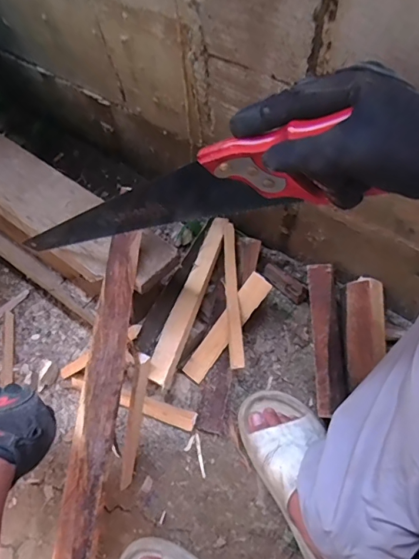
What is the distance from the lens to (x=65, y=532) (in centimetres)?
52.8

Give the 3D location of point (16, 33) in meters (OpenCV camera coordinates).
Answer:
(-0.337, -0.428, 0.762)

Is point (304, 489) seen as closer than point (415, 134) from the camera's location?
No

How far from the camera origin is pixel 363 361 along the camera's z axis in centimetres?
65.1

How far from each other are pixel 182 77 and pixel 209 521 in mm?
639

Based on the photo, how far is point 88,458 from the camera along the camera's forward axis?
0.540 metres

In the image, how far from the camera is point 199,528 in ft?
2.159

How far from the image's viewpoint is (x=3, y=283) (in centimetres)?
83.8

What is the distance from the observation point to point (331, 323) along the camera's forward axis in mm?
685

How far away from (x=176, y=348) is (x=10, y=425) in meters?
0.276

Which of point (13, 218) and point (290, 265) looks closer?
point (13, 218)

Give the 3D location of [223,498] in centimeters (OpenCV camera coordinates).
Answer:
(2.1, 33.4, 66.8)

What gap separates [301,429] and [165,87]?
21.04 inches

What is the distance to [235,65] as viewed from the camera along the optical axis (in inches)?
19.84

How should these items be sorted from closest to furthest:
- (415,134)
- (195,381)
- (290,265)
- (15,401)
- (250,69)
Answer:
(415,134)
(15,401)
(250,69)
(195,381)
(290,265)

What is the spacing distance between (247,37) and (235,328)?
41.3 centimetres

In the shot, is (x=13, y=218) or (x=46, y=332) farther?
(x=46, y=332)

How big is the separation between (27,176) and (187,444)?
49.3 centimetres

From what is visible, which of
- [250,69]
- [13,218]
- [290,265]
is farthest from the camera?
[290,265]

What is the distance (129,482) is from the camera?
67.9 cm

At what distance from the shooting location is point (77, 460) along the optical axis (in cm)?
53.6

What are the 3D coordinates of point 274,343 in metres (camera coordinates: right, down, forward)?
(0.113, 0.111, 0.758)

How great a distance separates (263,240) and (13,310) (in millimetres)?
484
